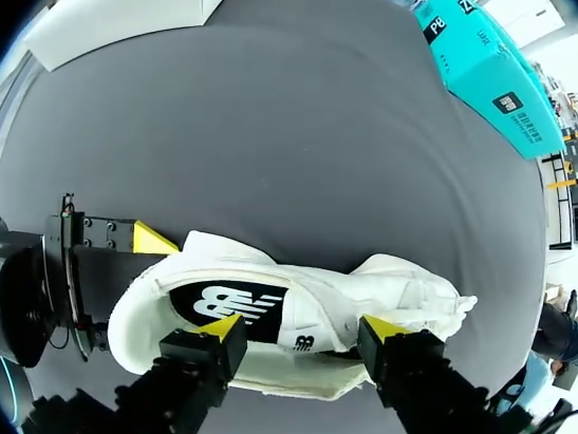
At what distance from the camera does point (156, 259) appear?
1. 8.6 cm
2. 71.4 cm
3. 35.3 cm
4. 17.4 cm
4. 17.4 cm
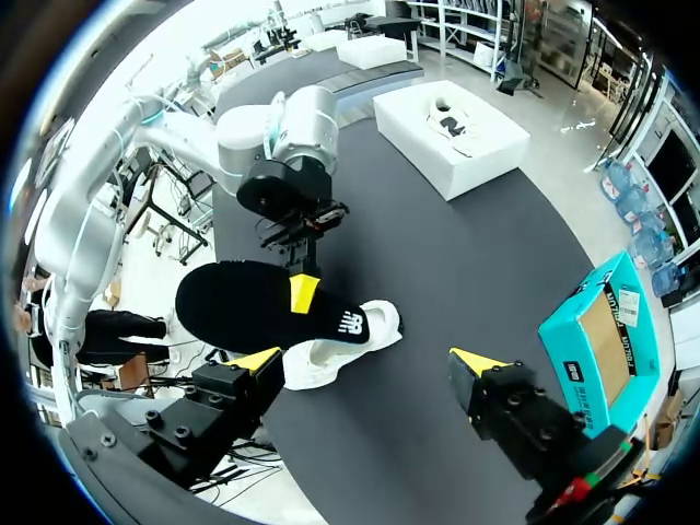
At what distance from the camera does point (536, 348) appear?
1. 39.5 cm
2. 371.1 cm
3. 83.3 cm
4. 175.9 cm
1. 39.5 cm
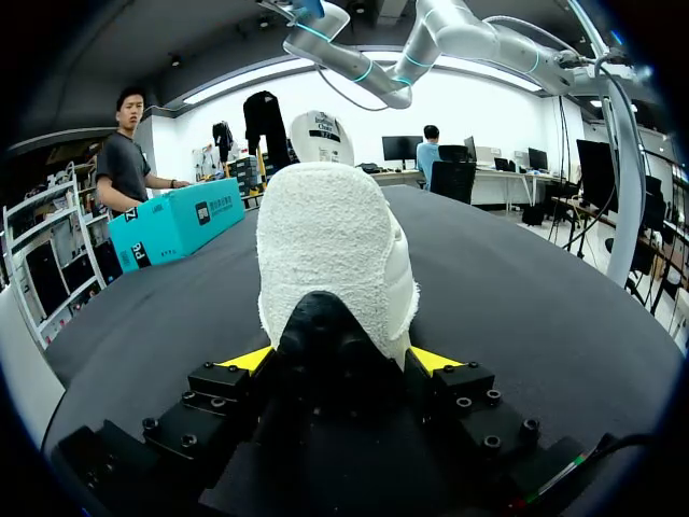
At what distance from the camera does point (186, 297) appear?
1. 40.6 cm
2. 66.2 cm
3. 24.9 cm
3. 24.9 cm
